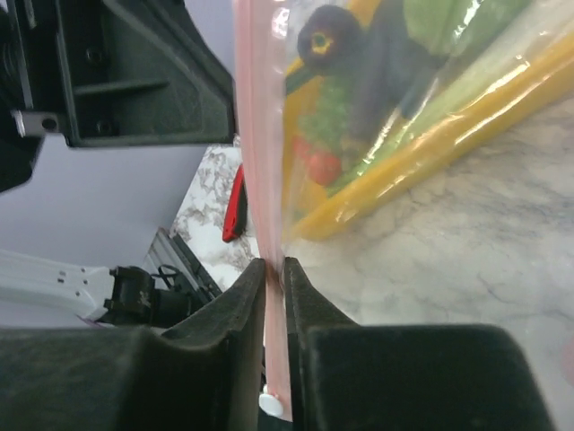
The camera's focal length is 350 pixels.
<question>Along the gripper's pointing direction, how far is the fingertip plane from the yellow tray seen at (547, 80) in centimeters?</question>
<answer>15.9</answer>
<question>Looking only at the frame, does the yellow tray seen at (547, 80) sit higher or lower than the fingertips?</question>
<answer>higher</answer>
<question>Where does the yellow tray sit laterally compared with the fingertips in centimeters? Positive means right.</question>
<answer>+19.7</answer>
